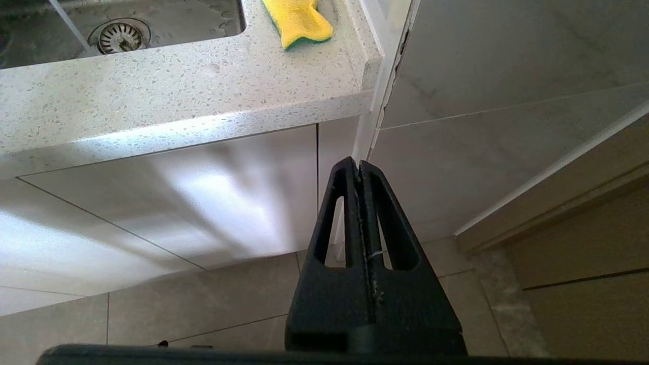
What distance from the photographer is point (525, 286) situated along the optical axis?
104.7cm

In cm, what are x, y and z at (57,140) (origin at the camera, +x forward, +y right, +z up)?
(29.0, -24.0, 4.0)

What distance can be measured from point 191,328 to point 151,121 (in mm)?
1019

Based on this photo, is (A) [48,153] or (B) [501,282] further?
(B) [501,282]

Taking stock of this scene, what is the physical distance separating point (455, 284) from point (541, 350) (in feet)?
1.048

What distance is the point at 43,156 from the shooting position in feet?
0.985

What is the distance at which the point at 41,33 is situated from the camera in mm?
622

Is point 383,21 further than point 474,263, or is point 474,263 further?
point 474,263

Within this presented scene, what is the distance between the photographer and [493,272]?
3.781 feet

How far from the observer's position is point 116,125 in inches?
11.67

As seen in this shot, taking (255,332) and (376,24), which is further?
(255,332)

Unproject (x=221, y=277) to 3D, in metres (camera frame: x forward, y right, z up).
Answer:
(1.183, -0.378, -0.337)

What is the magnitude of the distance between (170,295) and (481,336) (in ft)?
3.514

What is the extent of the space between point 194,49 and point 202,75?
0.039 m

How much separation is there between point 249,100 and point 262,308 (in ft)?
3.235

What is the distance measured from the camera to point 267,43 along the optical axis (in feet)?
1.140

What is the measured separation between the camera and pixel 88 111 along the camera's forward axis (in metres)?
0.303

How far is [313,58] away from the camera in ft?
1.113

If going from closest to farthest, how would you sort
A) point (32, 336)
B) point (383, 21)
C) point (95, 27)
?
point (383, 21) < point (95, 27) < point (32, 336)

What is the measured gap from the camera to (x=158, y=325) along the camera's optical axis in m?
1.106

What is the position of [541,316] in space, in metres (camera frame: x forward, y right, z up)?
(1.021, 0.684, -0.419)

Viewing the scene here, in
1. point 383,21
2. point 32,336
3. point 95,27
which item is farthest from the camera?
point 32,336

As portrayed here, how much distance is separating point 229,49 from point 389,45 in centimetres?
17.0
